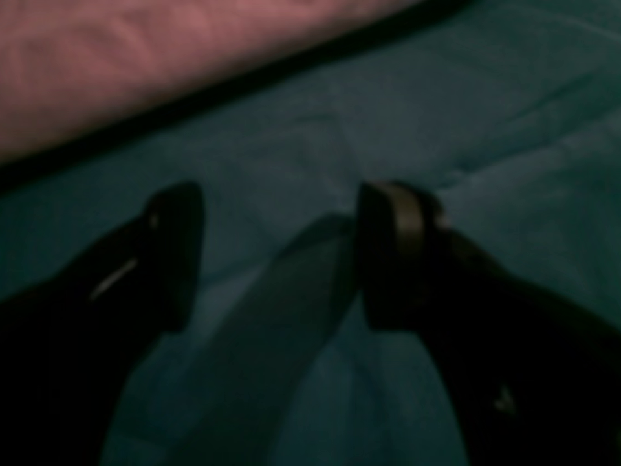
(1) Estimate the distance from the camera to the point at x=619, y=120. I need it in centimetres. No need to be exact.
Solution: 14 cm
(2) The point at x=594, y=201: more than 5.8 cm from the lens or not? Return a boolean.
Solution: true
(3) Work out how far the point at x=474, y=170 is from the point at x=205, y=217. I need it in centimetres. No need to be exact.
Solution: 10 cm
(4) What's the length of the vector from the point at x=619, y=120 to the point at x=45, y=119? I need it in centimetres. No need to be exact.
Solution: 20 cm
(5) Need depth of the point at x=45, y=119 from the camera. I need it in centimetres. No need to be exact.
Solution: 10 cm
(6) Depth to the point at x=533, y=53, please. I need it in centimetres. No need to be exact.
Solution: 13 cm
